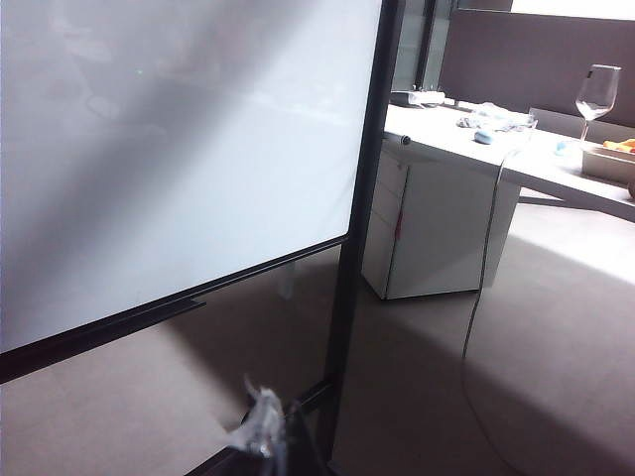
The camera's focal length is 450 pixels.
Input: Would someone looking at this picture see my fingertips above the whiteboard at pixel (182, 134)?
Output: no
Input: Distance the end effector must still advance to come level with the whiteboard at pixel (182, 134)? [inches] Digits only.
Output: 16.0
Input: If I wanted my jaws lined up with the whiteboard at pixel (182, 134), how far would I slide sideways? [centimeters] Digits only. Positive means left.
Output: 14.7
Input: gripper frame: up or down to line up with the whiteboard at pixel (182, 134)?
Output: down
